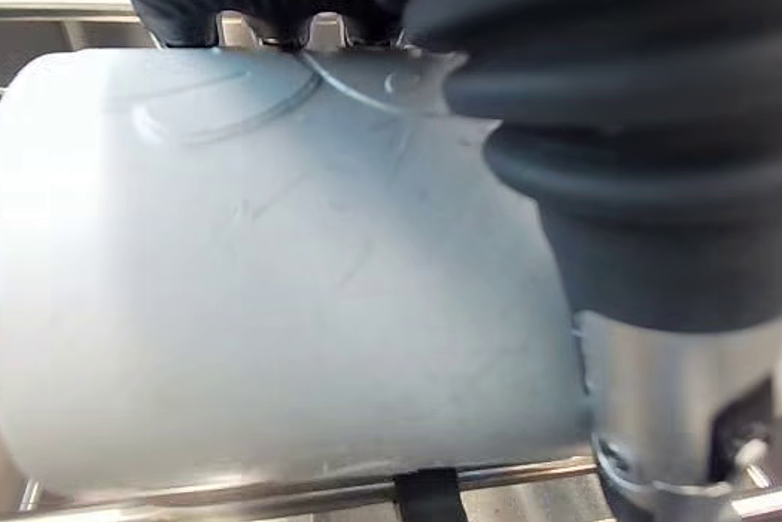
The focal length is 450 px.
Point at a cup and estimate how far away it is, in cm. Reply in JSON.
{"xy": [261, 282], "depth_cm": 6.9}
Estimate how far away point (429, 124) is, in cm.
7.6
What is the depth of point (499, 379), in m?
0.072
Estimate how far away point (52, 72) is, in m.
0.078
